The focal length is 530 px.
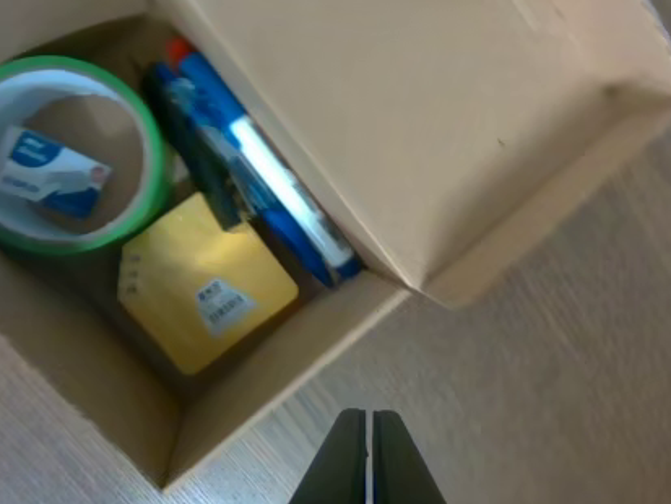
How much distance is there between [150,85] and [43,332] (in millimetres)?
128

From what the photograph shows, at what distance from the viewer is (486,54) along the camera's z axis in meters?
0.225

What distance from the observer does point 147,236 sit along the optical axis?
0.941ft

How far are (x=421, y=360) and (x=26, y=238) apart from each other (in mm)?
228

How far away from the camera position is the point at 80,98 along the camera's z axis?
11.42 inches

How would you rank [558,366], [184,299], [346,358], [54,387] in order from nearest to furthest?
[54,387]
[184,299]
[346,358]
[558,366]

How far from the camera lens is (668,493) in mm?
380

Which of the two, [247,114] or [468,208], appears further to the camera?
[247,114]

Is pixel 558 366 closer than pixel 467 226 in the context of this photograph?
No

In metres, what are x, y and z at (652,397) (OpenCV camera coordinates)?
(0.231, 0.106, 0.369)

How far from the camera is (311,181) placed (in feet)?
0.842

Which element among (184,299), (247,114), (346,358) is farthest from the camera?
(346,358)

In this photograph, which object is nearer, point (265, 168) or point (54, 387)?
point (54, 387)

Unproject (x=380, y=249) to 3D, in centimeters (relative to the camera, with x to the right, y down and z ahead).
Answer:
(2.0, -0.1, 22.7)

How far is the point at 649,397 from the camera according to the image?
368 mm

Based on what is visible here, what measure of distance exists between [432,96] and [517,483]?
10.93 inches

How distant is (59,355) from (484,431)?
260mm

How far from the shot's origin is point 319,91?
0.705ft

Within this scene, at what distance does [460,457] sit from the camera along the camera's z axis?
35.0 cm

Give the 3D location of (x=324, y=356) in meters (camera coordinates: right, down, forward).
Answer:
(-0.004, 0.044, 0.223)

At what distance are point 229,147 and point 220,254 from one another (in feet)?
0.193

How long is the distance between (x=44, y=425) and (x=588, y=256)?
1.153ft

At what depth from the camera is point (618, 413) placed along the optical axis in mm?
366
